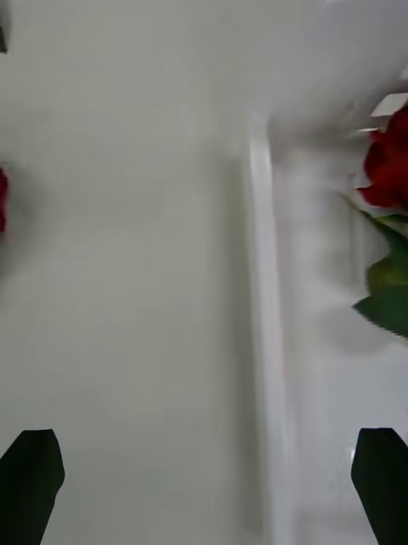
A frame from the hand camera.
dist the red flower @ column 387, row 170 to the spot at column 317, row 491: 22.7 centimeters
dist the spot at column 262, row 375 to the spot at column 285, row 225: 11.0 centimeters
dist the spot at column 46, row 363 to the spot at column 196, row 499: 15.6 centimeters
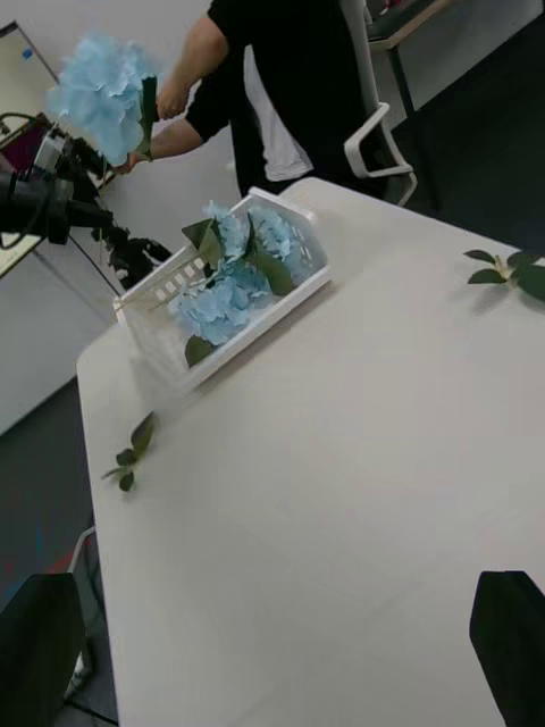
dist the spot at column 436, row 159 to the spot at column 425, row 610: 238.8 centimeters
dist the spot at column 397, row 343 to the spot at column 220, row 462: 29.7 centimeters
dist the spot at column 413, row 685 to the spot at column 291, row 618: 12.8 centimeters
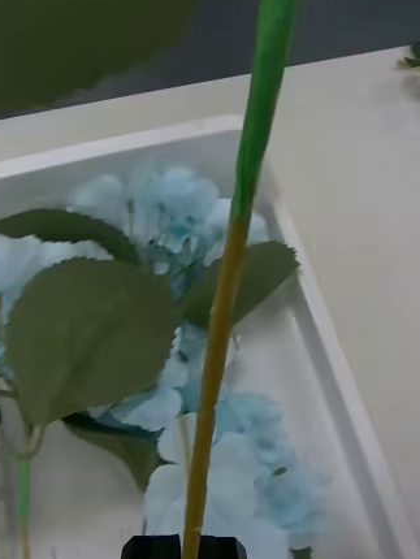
dist the spot at column 405, row 404 to the spot at column 56, row 343: 26.9 centimeters
dist the spot at column 95, row 128 to the spot at column 249, row 345: 27.2 centimeters
dist the spot at column 369, row 542 to the spot at column 83, row 352: 23.2 centimeters
